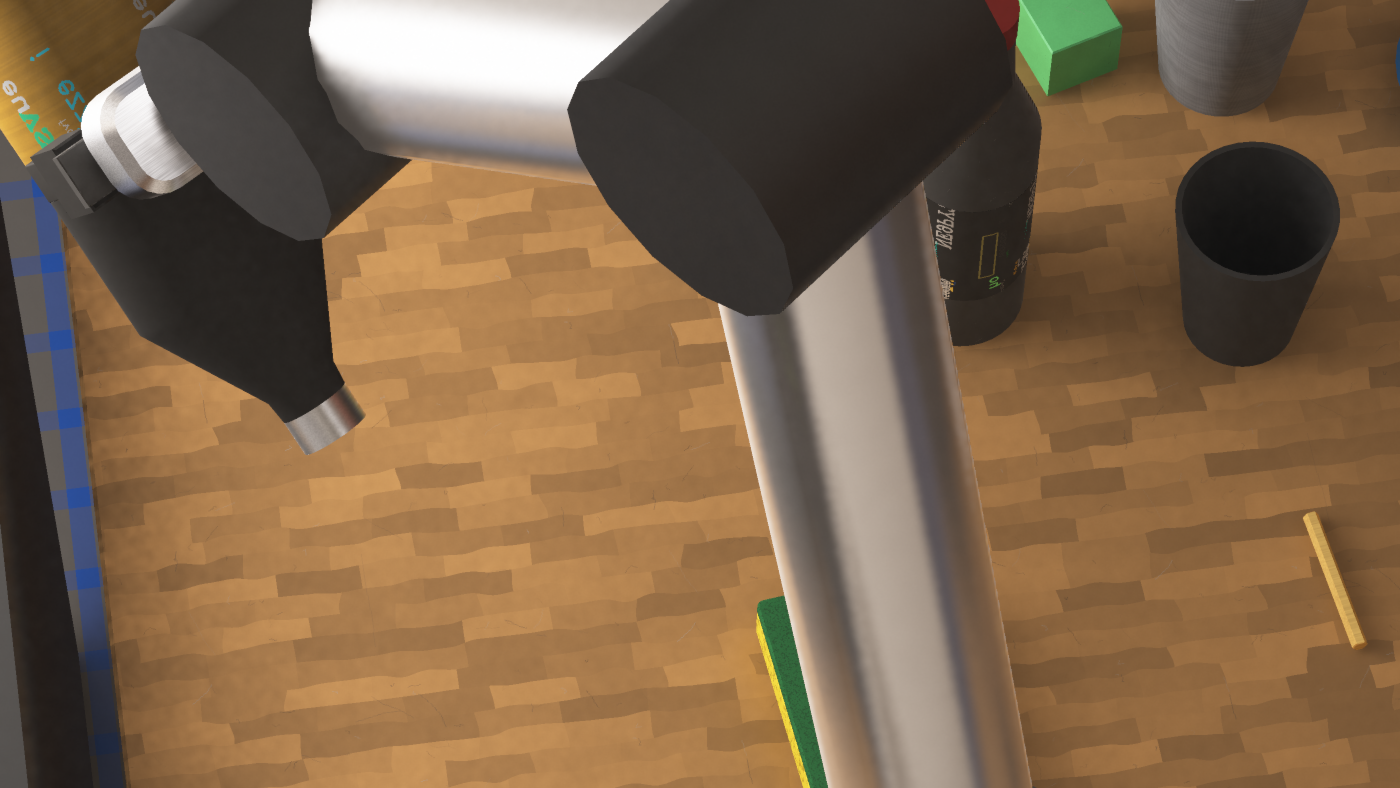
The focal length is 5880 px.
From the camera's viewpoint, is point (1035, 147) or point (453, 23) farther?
point (1035, 147)

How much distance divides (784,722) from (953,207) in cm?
23.9

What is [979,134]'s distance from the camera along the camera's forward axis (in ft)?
8.380

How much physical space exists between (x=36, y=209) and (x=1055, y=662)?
131.4 centimetres

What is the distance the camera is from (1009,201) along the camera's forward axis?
2593mm

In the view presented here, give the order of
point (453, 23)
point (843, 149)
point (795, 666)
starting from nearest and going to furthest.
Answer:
1. point (843, 149)
2. point (453, 23)
3. point (795, 666)

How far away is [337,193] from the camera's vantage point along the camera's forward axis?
2119 millimetres

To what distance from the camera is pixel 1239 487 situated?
8.710 ft

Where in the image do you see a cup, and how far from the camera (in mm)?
(1251, 248), 2694 mm

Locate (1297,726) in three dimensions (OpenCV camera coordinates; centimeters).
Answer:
(26.4, 14.7, 259.3)

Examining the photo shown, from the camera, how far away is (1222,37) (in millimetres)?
2685

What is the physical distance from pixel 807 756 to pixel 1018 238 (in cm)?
25.8

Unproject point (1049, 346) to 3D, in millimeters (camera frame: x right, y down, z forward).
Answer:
(160, -22, 2691)

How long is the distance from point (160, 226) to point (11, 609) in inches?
9.59

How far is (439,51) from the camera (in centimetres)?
203.7

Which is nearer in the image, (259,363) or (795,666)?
(259,363)

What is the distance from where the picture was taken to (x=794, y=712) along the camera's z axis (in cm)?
256.6

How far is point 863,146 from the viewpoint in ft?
6.225
